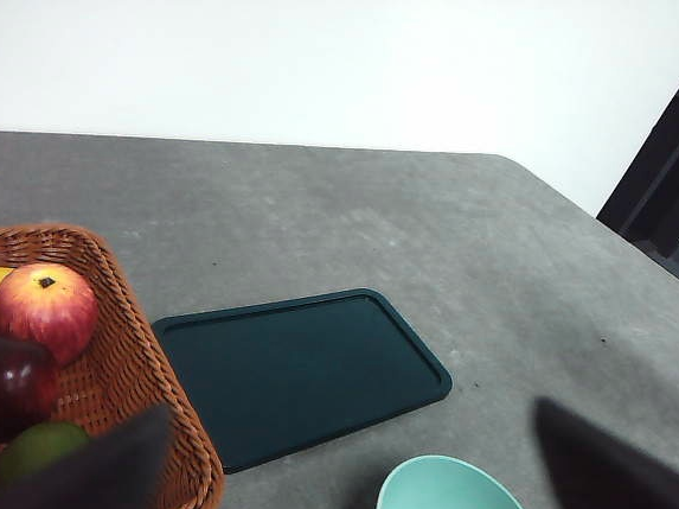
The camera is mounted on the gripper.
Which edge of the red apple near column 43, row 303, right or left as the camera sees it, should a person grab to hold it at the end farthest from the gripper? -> left
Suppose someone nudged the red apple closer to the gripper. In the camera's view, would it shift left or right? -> right
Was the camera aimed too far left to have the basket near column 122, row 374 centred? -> no
